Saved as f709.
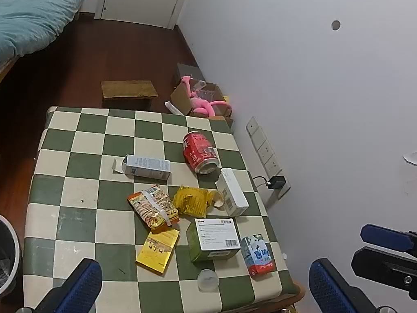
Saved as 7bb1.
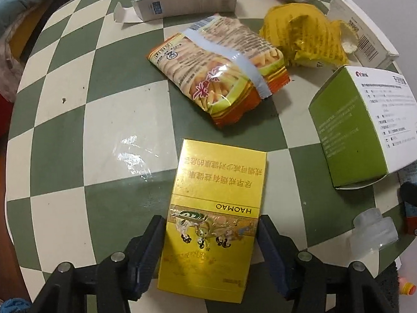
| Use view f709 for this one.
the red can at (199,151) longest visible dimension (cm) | 12.1 |
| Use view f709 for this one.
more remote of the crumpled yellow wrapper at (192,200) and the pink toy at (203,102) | pink toy |
